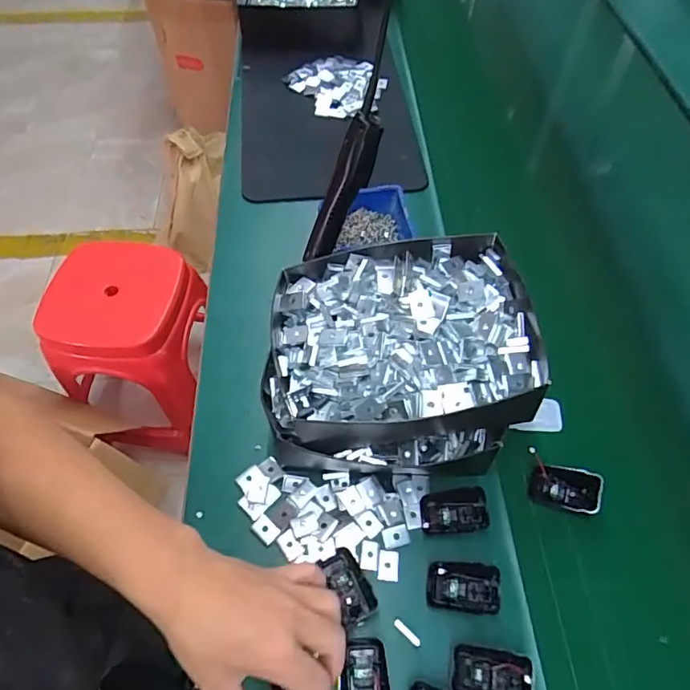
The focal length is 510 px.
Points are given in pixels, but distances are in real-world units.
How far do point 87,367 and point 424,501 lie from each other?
80.2 cm

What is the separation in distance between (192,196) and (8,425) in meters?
1.356

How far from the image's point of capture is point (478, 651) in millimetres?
459

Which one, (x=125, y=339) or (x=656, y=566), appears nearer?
(x=656, y=566)

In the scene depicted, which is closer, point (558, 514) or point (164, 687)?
point (164, 687)

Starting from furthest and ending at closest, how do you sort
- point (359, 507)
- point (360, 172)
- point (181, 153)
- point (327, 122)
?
point (181, 153) > point (327, 122) > point (360, 172) > point (359, 507)

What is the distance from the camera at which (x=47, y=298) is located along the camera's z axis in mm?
1061

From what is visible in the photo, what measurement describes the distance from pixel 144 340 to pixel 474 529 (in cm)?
75.9

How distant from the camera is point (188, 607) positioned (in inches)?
12.63

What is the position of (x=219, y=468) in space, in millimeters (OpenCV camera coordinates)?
(-144, 142, 581)

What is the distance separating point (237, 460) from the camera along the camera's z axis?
581 mm

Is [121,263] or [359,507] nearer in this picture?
[359,507]

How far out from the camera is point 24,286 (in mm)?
1673

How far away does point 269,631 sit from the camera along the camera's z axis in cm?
32.8

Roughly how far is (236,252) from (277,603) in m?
0.580

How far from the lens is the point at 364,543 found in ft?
1.728

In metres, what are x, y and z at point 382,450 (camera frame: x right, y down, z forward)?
(0.038, 0.109, 0.523)

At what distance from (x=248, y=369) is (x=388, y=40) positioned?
2.238 feet

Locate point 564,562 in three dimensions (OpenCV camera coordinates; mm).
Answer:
(232, 230, 536)

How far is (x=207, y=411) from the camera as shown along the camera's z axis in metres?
0.636

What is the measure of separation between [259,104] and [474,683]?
100.1cm

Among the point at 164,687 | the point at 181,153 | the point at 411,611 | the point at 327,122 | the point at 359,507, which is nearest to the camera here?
the point at 164,687

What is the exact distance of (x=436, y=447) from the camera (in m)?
0.537
